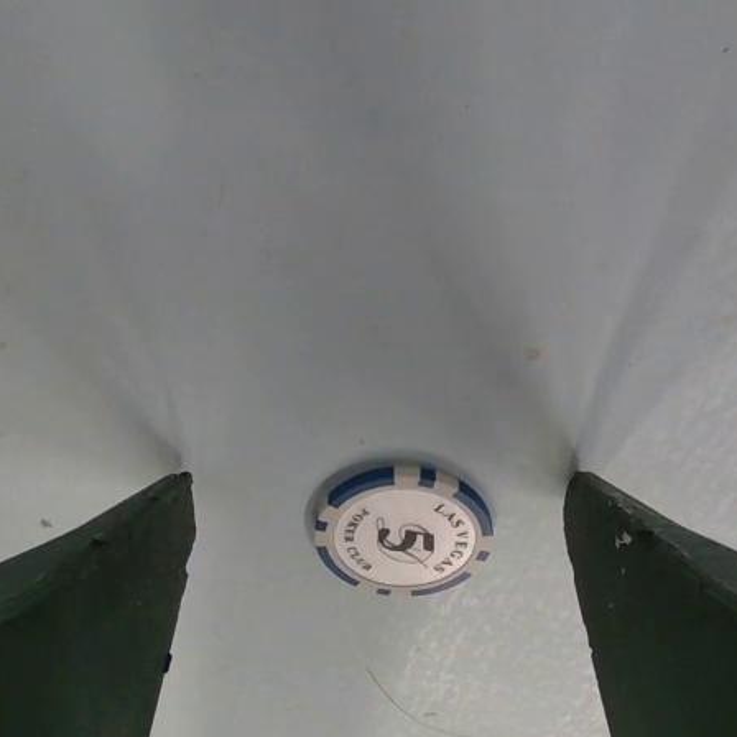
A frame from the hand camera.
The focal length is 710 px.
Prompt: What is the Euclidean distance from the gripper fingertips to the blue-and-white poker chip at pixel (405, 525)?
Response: It measures 1.3 cm.

